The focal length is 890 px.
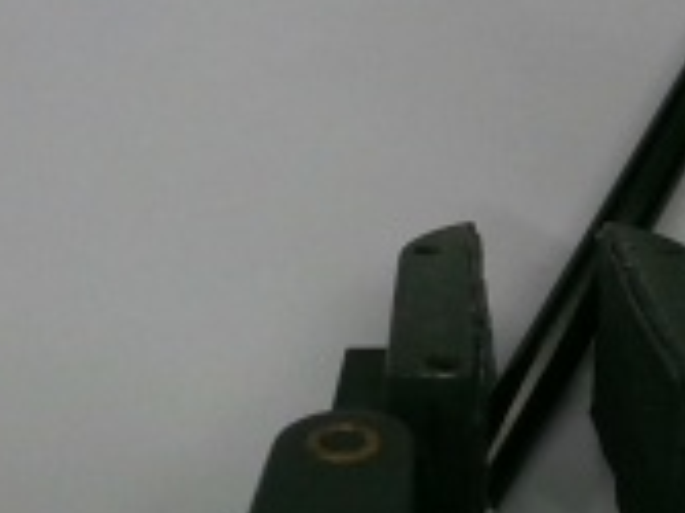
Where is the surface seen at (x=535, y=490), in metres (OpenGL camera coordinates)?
(0.023, -0.028, -0.105)

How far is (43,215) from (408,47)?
0.057m

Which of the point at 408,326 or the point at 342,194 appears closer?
the point at 408,326

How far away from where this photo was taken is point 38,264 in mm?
126

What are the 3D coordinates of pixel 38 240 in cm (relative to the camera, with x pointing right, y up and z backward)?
(-4.1, 0.2, -12.7)

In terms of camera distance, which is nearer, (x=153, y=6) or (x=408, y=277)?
(x=408, y=277)

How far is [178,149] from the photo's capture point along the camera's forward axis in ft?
0.426

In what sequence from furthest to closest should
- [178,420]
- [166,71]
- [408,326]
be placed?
[166,71] → [178,420] → [408,326]

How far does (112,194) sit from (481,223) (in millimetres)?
51

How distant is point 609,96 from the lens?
4.87 inches

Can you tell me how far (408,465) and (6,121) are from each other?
93 millimetres

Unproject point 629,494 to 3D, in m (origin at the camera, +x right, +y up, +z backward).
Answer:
(0.027, -0.023, -0.082)

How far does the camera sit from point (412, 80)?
5.08 inches

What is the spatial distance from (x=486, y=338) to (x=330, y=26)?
66 millimetres

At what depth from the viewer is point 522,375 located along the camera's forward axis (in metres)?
0.098

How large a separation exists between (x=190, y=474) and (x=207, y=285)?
2.5 centimetres

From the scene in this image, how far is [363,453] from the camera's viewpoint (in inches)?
2.74

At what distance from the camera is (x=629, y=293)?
0.081 metres

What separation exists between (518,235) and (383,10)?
0.138ft

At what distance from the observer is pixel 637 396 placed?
3.09 inches

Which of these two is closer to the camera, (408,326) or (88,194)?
(408,326)

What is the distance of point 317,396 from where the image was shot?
0.113m

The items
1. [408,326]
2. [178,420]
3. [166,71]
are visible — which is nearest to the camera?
[408,326]
